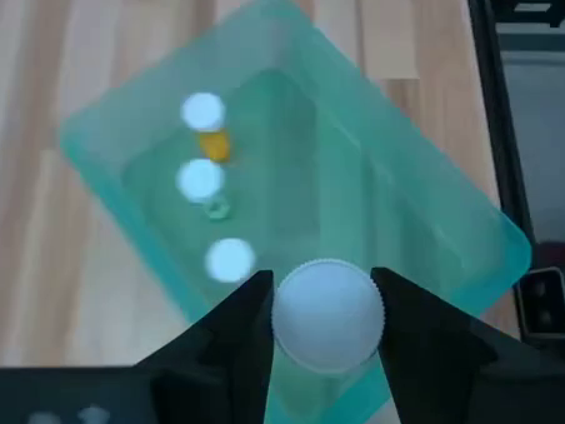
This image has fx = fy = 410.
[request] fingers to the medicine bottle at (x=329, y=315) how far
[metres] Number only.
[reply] 0.016
